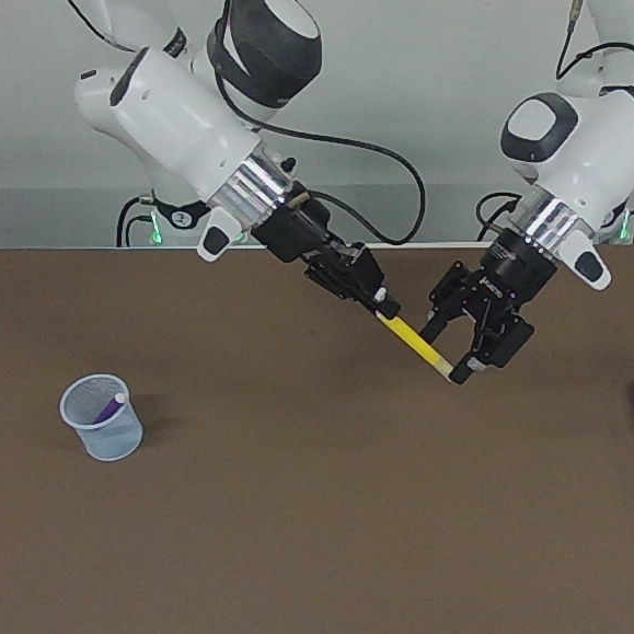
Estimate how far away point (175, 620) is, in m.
0.85
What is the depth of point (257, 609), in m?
0.86
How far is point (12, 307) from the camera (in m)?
1.14
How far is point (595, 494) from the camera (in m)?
0.96
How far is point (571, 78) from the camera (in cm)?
115.1
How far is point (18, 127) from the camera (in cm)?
171.5
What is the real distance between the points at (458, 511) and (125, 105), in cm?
64.1
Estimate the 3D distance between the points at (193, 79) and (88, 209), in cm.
150.0
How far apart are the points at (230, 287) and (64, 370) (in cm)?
30.1
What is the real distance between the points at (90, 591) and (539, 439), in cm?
65.3
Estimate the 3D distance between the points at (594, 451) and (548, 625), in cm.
27.1
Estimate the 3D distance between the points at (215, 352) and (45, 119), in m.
1.03
